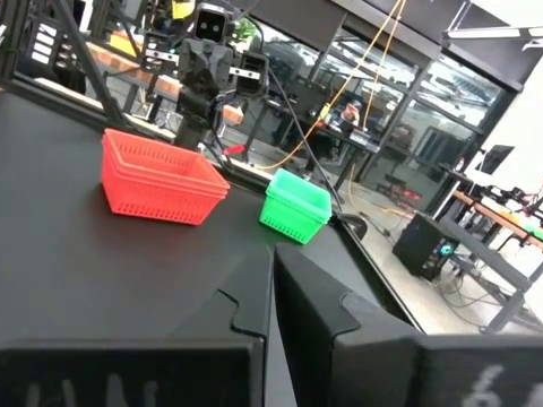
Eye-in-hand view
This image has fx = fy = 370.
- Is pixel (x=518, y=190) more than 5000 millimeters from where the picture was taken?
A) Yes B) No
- B)
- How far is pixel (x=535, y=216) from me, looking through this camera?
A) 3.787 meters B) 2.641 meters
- A)
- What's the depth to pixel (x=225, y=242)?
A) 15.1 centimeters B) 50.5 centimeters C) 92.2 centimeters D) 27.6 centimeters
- B)
